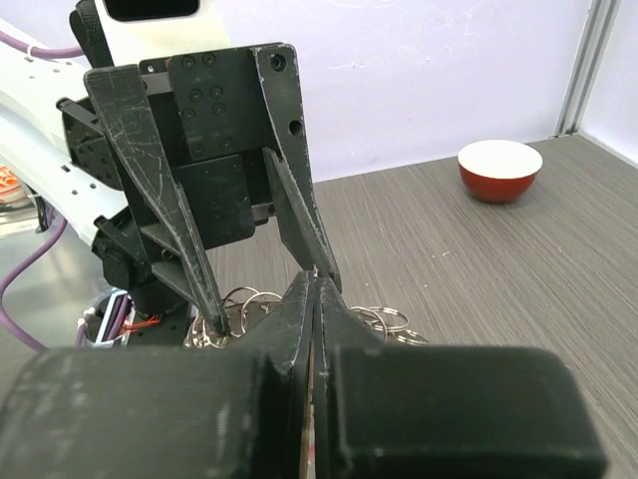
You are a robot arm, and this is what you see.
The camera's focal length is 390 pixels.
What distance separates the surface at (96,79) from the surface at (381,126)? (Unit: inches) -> It's about 24.6 in.
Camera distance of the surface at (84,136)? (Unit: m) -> Estimated at 0.293 m.
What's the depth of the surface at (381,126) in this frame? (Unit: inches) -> Depth: 28.8 in.
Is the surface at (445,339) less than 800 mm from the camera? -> yes
